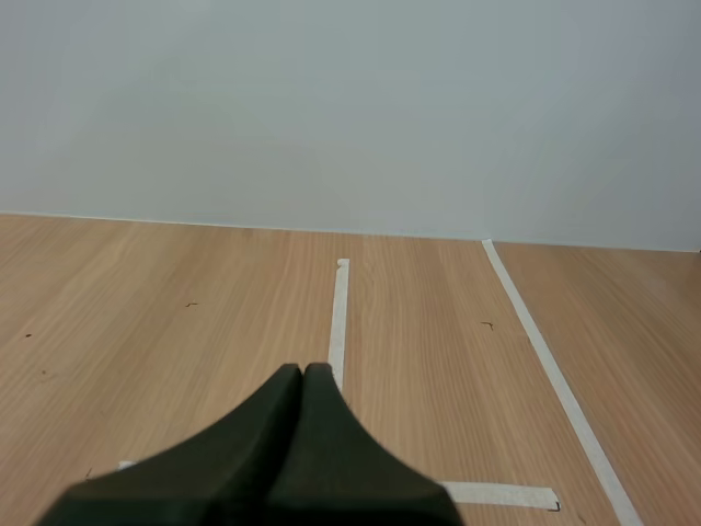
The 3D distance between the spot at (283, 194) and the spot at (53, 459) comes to 31.2 centimeters.
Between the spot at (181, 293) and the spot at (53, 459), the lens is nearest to the spot at (53, 459).
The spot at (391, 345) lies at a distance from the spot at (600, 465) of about 15.7 centimeters.
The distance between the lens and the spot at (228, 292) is 38.6 centimeters.
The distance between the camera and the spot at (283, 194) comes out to 47.0 centimeters.
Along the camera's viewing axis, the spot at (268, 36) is 38.3 centimeters out.
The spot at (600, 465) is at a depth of 25.8 centimeters.
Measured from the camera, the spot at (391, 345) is 33.8 centimeters away.
